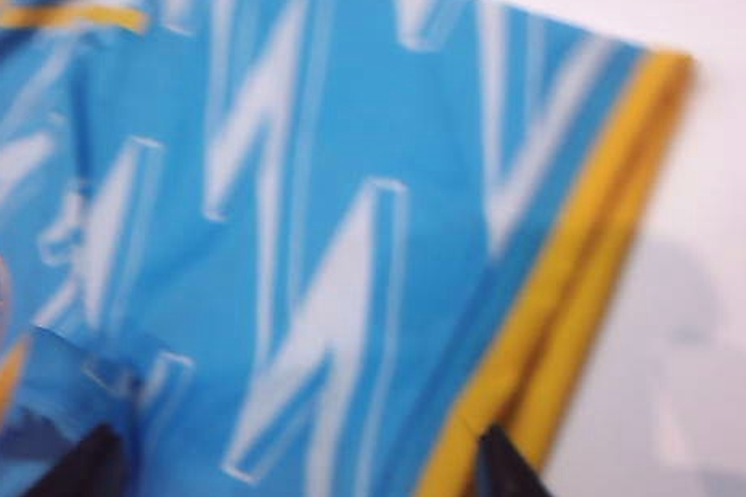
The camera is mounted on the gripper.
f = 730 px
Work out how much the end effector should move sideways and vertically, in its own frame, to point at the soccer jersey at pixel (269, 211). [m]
To line the gripper up with the soccer jersey at pixel (269, 211) in its own frame, it should move 0.030 m to the left and 0.063 m down.
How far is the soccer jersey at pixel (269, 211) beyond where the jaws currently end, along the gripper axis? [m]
The forward distance from the fingertips along the approach axis to the soccer jersey at pixel (269, 211) is 0.145 m.
